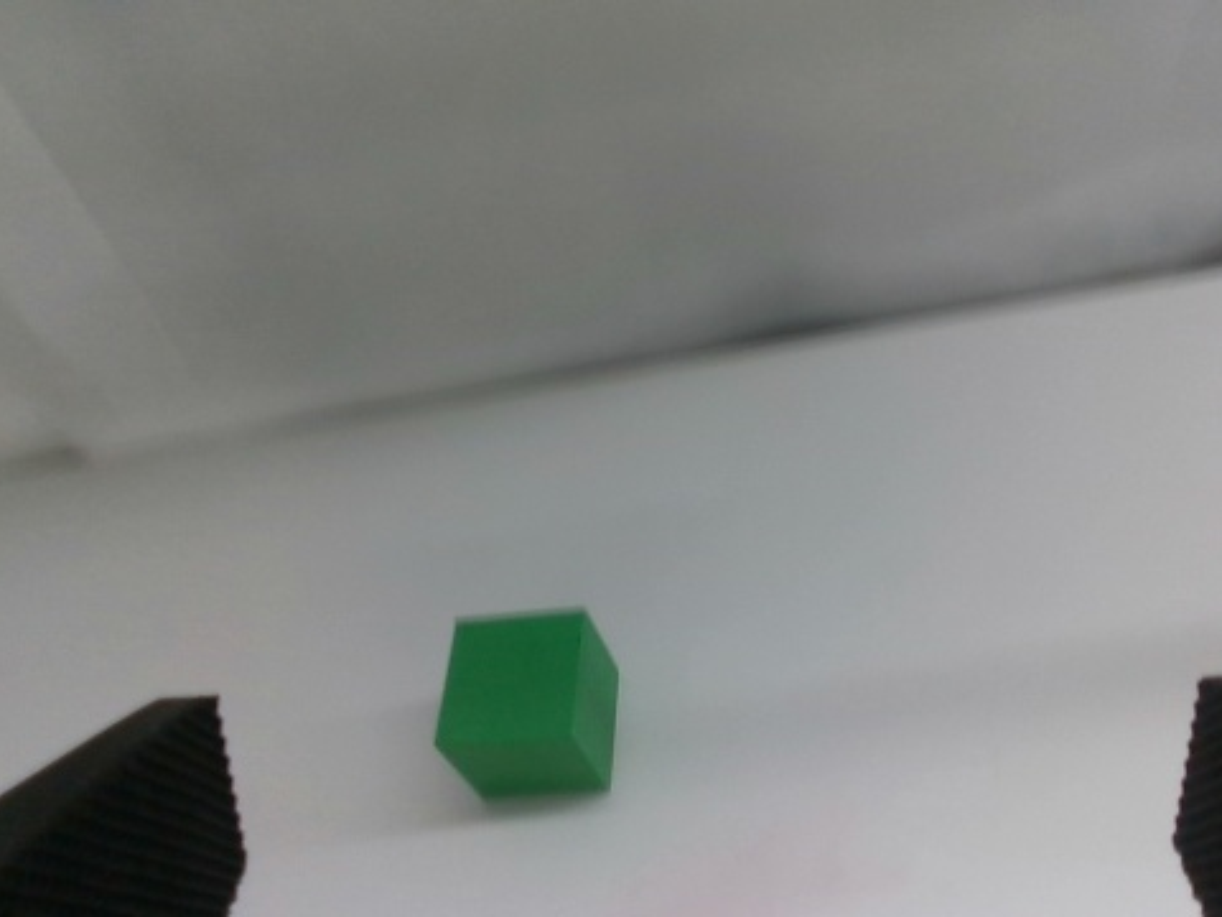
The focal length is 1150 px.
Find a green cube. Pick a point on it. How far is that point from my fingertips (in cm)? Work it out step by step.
Where the fingertips would meet: at (731, 775), depth ≈ 11.9 cm
Green cube: at (528, 706), depth ≈ 39.7 cm
Forward = object depth - fingertip depth = 39.7 - 11.9 = 27.8 cm
Right of the fingertips ≈ -5.3 cm
Down from the fingertips ≈ 5.2 cm
Distance = √(forward² + right² + down²) = √(27.8² + (-5.3)² + 5.2²) = 28.8 cm
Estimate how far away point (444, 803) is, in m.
0.434
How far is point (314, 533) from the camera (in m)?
0.533
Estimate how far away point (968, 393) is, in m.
0.501
